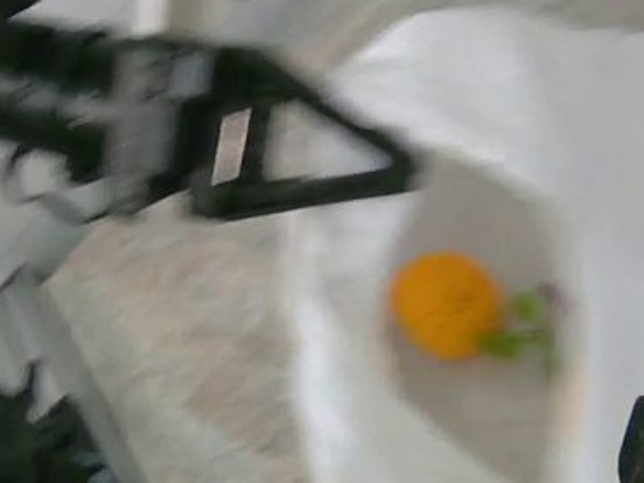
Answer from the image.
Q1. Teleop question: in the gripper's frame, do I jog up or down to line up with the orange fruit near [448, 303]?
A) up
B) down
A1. B

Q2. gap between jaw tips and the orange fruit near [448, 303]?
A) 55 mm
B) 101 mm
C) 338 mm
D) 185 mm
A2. C

